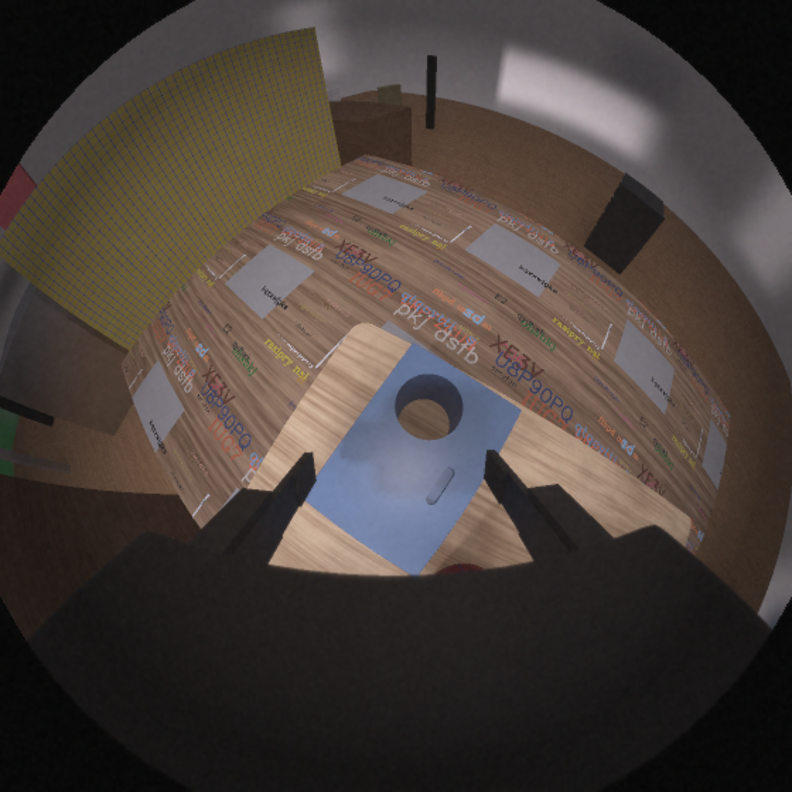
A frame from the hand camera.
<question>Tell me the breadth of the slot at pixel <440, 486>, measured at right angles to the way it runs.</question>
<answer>0.7 cm</answer>
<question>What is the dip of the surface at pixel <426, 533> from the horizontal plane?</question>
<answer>0 deg</answer>
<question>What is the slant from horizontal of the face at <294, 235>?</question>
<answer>0 deg</answer>
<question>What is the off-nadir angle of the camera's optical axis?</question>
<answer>17 deg</answer>
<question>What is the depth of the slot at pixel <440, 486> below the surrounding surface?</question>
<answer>0.5 cm</answer>
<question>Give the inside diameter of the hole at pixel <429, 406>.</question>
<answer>4.4 cm</answer>
